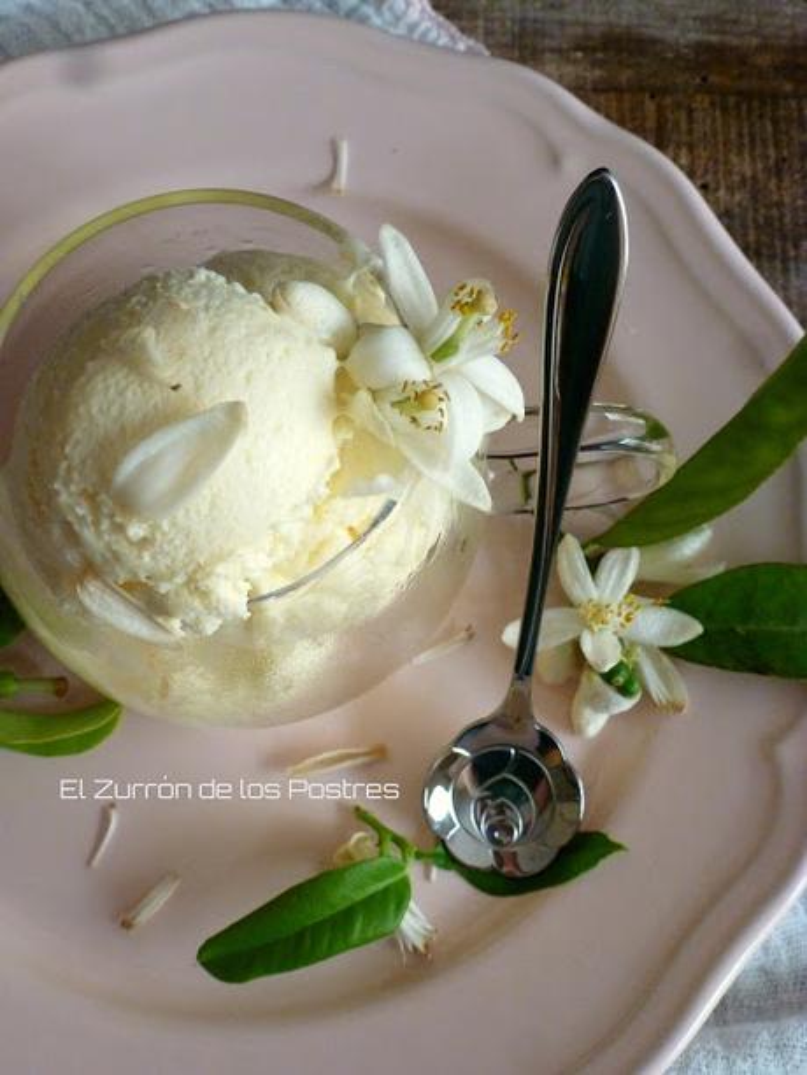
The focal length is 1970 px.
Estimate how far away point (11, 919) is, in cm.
37.3
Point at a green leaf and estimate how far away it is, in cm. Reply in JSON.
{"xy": [313, 921], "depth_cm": 36.0}
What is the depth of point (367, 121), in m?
0.427
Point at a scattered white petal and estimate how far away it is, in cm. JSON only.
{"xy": [178, 460], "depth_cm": 31.3}
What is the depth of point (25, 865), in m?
0.376
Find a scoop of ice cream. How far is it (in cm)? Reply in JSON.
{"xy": [183, 430], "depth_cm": 31.2}
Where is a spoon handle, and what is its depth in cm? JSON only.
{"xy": [572, 369], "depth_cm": 36.7}
